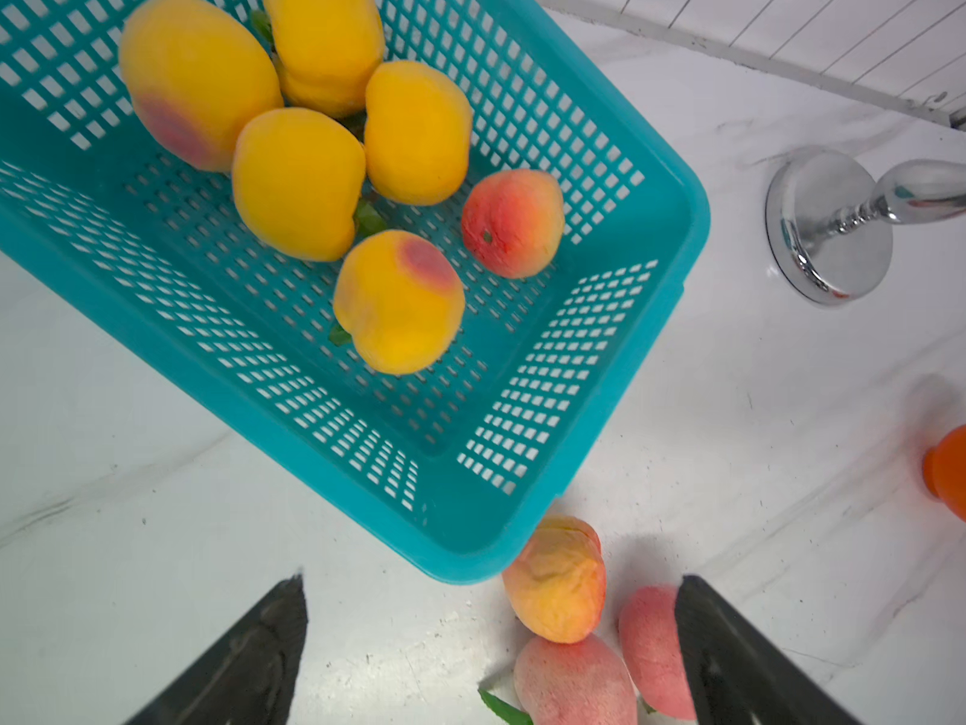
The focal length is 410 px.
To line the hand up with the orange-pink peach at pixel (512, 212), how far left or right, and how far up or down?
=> 1.9 cm to the right, 5.3 cm up
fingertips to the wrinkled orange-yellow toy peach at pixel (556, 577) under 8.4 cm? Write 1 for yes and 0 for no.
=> 0
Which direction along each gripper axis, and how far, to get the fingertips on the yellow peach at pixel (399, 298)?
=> 4.5 cm to the left, 1.8 cm up, 15.2 cm forward
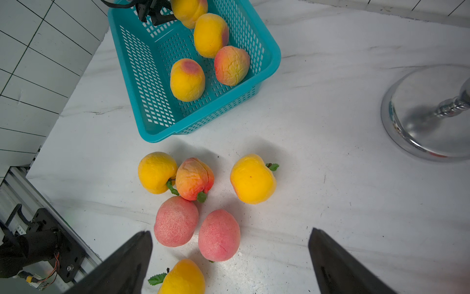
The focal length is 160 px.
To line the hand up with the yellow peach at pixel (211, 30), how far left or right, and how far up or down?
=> 3.9 cm to the left, 13.7 cm up
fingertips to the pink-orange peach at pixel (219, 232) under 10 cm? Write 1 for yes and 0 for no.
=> 0
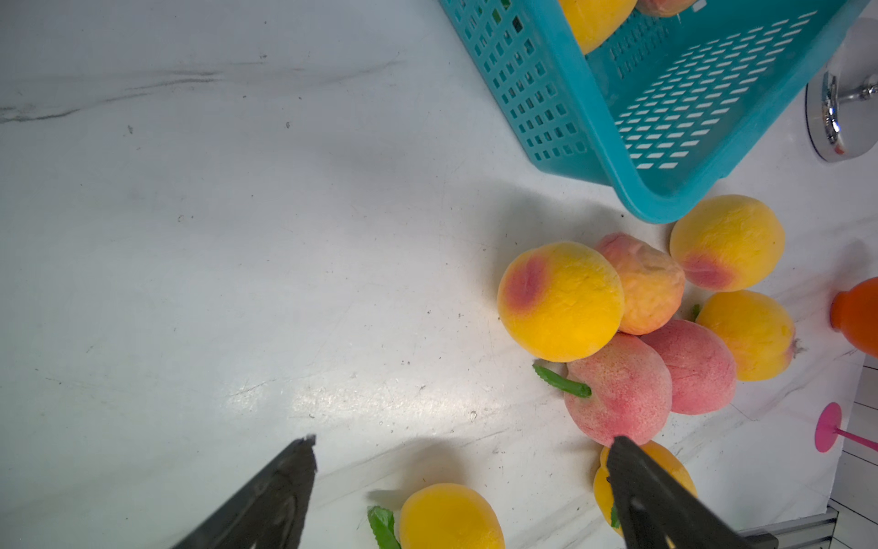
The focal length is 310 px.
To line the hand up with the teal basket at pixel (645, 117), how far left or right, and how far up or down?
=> 13.9 cm to the right, 8.3 cm up
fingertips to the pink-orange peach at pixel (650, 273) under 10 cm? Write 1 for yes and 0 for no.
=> 0
